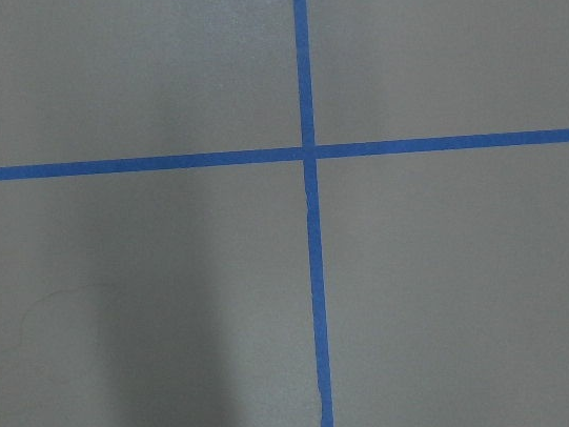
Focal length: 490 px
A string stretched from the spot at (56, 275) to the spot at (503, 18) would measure 15.5 inches.
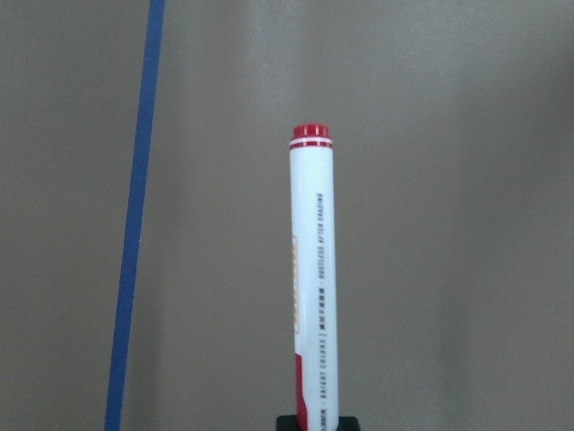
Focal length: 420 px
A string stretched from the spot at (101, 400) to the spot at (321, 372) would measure 8.3 inches.
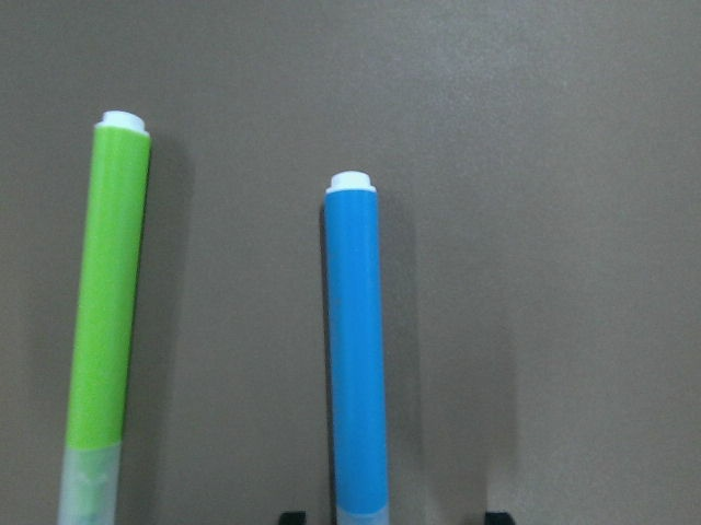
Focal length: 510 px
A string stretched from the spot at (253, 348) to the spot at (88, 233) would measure 2.2 inches.
